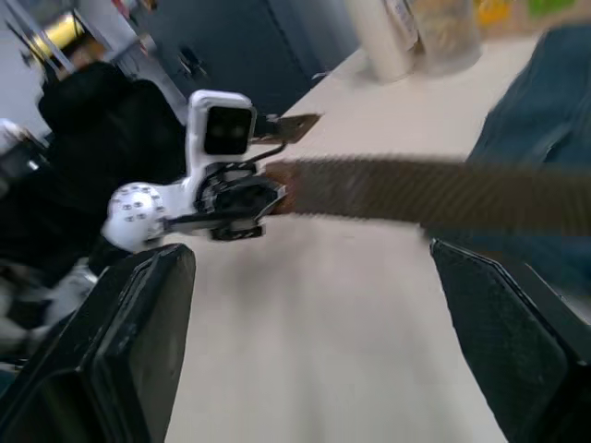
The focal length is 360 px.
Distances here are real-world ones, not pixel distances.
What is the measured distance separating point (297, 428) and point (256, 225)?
0.148m

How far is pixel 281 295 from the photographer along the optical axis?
1.153 feet

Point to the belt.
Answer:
(416, 194)

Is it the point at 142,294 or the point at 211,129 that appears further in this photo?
the point at 211,129

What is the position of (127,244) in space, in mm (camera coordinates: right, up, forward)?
(-160, -29, 351)

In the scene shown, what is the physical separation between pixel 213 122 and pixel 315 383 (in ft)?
0.688

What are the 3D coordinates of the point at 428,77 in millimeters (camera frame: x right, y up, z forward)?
(193, 194, 511)

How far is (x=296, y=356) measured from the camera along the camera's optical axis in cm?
29.0

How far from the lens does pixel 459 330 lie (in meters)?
0.087

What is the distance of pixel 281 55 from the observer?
0.905 m

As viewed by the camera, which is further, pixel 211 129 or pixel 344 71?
pixel 344 71

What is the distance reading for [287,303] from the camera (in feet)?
1.115

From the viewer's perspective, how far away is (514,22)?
470 millimetres

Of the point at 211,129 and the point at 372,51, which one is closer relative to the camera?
the point at 211,129

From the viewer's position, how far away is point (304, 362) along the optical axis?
0.283 meters

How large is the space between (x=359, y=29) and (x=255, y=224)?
425 mm

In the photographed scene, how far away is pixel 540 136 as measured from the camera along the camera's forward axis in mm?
293

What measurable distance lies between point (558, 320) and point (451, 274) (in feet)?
0.103
